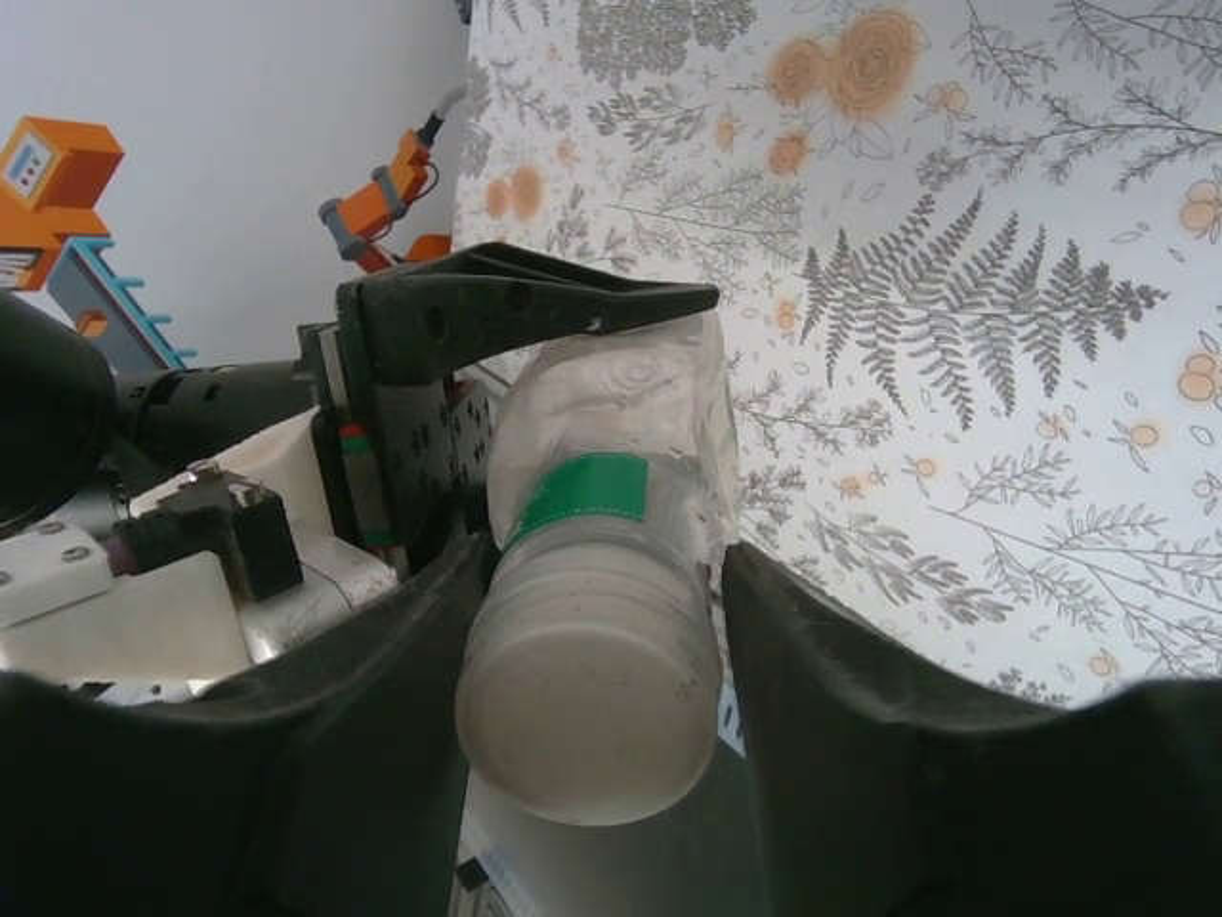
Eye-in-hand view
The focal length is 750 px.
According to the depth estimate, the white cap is 103 mm from the camera.
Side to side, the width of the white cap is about 37 mm.
